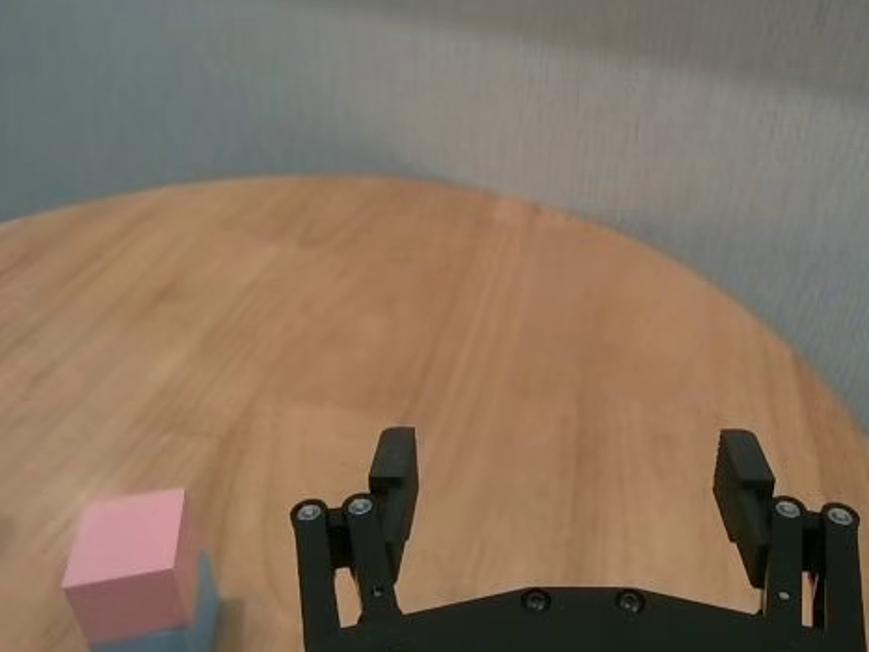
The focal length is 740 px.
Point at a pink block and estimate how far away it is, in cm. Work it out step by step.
Location: (129, 585)
Opposite edges: (120, 499), (143, 635)
Apparent span = √((143 − 120)² + (635 − 499)²) = 138 px
True span ≈ 4.2 cm
Depth = focal length × true span / apparent span = 740 × 4.2 / 138 = 22.5 cm
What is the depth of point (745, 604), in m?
0.275
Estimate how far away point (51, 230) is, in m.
0.482
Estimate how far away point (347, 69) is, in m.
0.560
